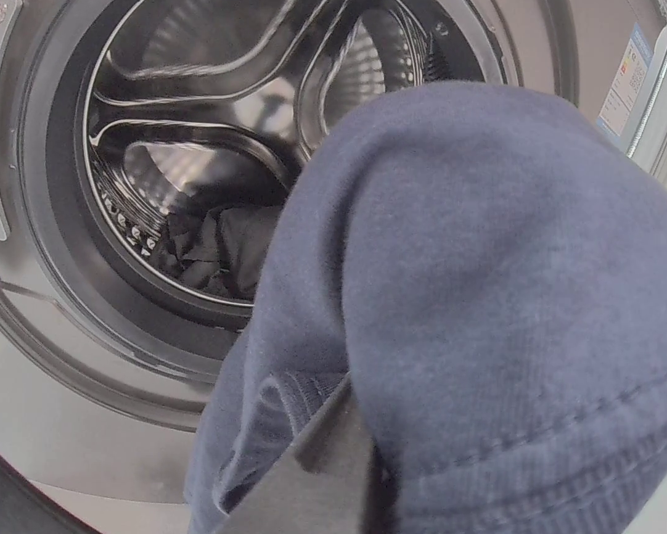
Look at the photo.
Operator: the spot at pixel (166, 153) vs the spot at pixel (159, 336), which is further away
Robot: the spot at pixel (166, 153)
Operator: Could you figure out which of the spot at pixel (224, 267) and the spot at pixel (551, 81) is farther away?
Robot: the spot at pixel (224, 267)
Operator: Need to know the nearer one: the spot at pixel (304, 79) or the spot at pixel (635, 82).
Robot: the spot at pixel (635, 82)
Operator: Is the gap between the camera and the spot at pixel (242, 310) smaller than 700 mm?
Robot: yes
